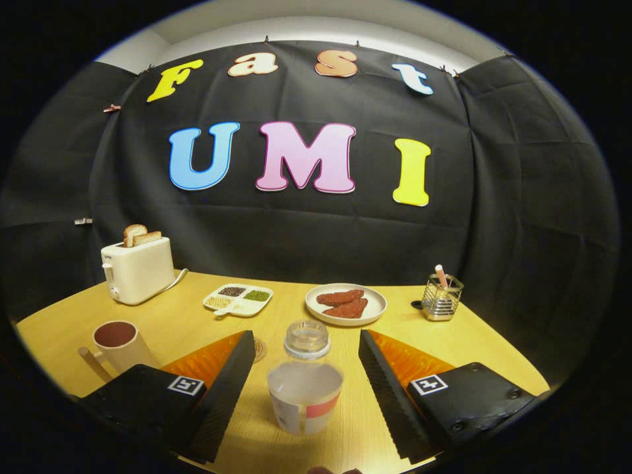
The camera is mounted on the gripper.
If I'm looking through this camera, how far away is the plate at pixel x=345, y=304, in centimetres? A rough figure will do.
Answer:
Depth: 48 cm.
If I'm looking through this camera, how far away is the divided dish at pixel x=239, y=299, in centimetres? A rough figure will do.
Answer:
Depth: 47 cm.
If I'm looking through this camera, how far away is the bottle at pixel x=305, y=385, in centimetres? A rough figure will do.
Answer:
Depth: 11 cm.
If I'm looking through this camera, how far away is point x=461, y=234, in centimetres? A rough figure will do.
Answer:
Depth: 78 cm.
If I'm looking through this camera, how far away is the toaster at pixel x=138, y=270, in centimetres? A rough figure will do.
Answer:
Depth: 40 cm.
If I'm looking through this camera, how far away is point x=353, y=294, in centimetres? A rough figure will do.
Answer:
Depth: 53 cm.
